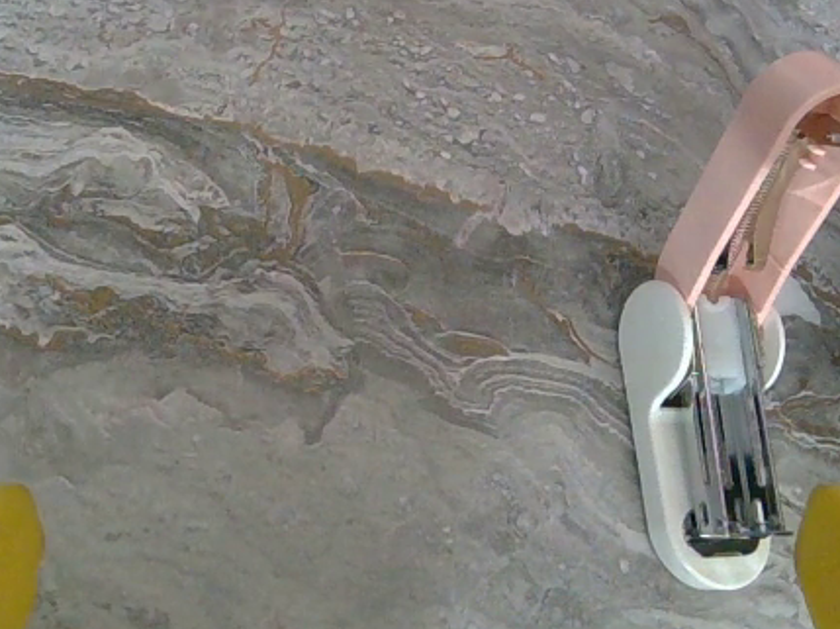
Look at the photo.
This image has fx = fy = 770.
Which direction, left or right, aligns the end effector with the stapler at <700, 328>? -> I'm going with right.
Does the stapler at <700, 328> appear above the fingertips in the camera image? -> Yes.
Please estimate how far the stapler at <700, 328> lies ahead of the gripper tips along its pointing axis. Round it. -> About 8 centimeters, forward only.
